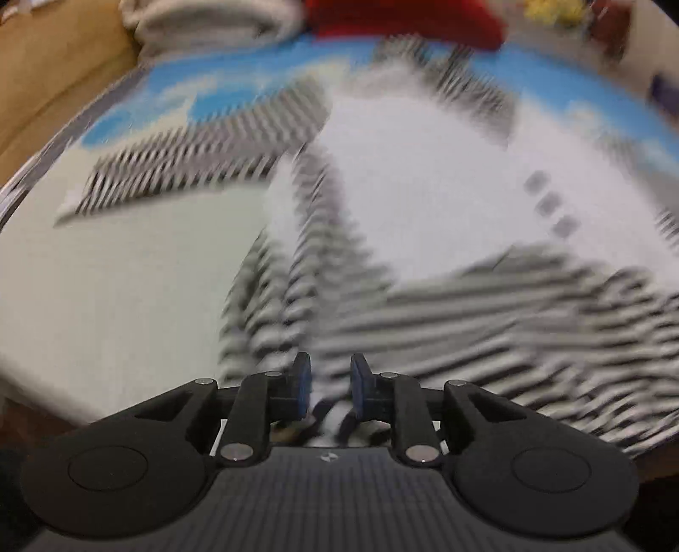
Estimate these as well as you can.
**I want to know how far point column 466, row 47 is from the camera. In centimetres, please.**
66.5 cm

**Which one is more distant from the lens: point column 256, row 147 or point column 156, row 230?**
point column 256, row 147

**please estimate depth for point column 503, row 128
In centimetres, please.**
37.7 cm

